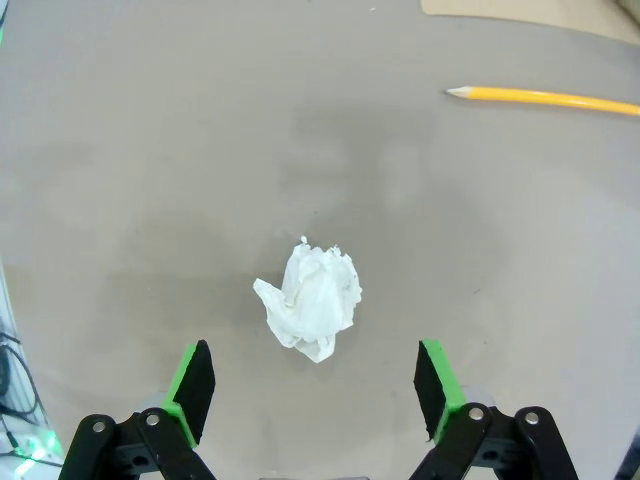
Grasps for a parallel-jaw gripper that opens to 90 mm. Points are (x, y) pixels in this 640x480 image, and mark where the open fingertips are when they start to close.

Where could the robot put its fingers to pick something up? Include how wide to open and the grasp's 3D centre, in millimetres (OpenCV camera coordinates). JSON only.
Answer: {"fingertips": [[239, 281], [377, 302]], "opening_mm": 80, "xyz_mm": [-7, 24, 206]}

